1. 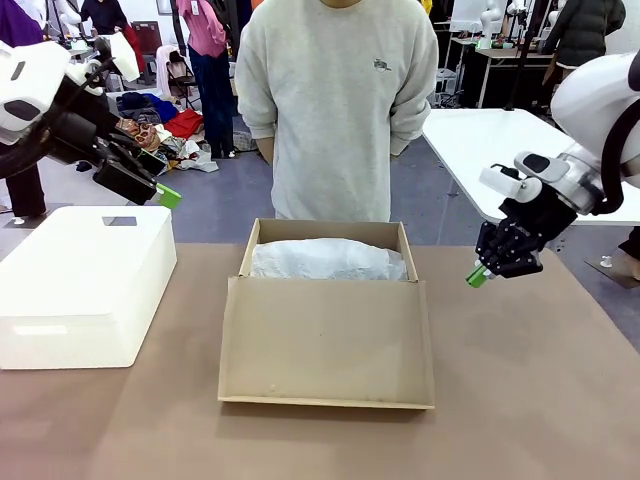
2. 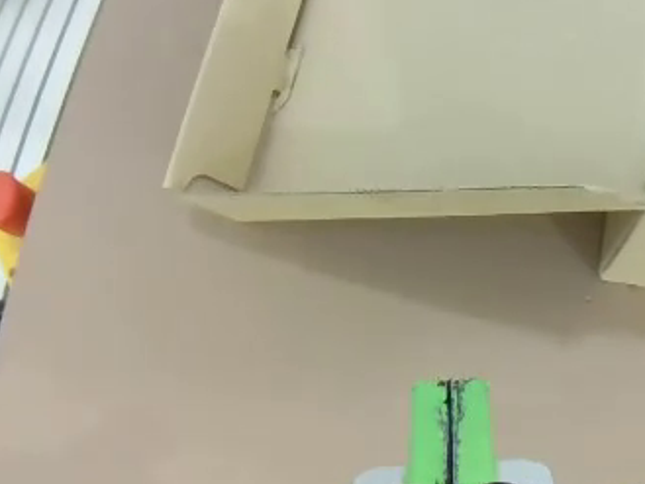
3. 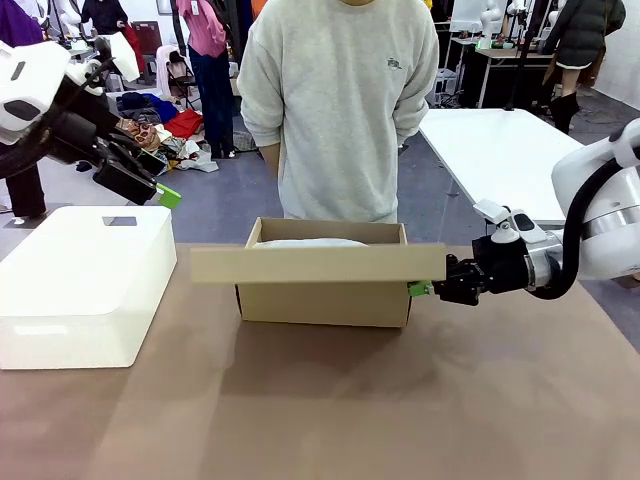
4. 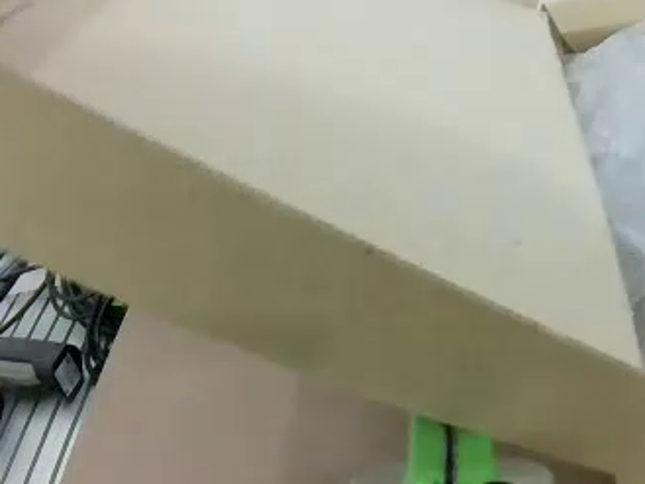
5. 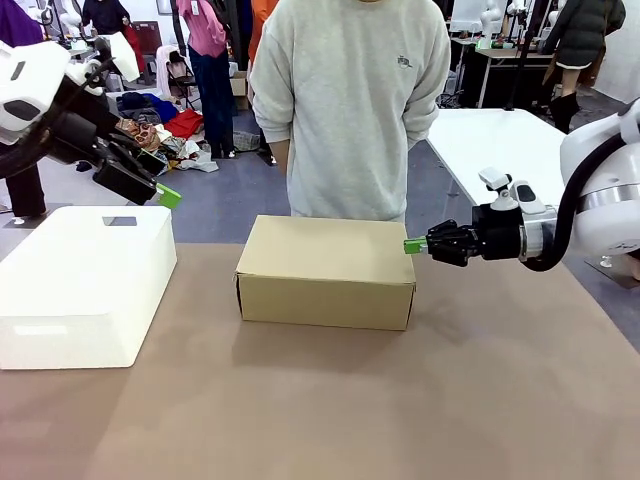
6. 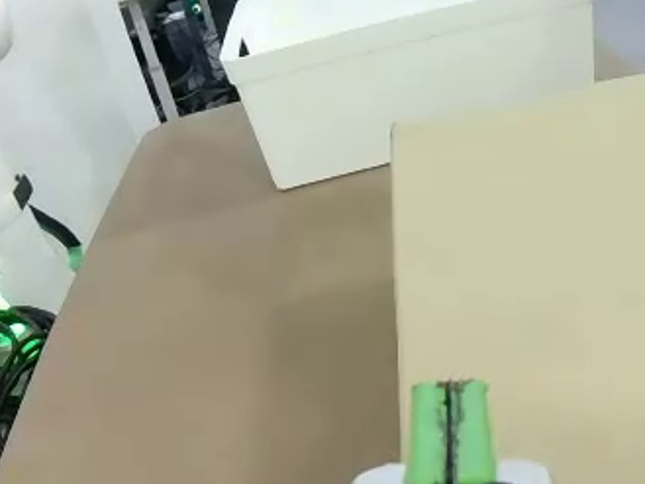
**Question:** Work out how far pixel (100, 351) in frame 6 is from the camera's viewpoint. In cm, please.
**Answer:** 55.1 centimetres.

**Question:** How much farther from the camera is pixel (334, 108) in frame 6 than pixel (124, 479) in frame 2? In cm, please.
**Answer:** 29.9 centimetres.

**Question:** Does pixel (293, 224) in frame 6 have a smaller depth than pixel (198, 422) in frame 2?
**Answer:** No.

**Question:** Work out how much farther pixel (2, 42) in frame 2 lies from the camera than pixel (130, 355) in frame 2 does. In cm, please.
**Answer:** 24.3 centimetres.

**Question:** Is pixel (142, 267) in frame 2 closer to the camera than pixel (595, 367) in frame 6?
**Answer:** No.

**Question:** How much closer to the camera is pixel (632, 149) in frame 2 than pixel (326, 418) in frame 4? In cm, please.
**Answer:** 16.5 centimetres.

